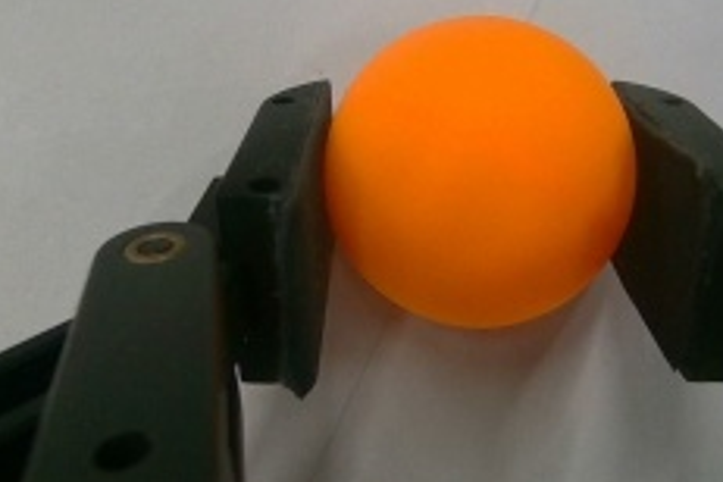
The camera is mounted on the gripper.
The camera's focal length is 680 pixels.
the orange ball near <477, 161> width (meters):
0.034
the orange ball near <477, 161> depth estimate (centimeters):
6.6
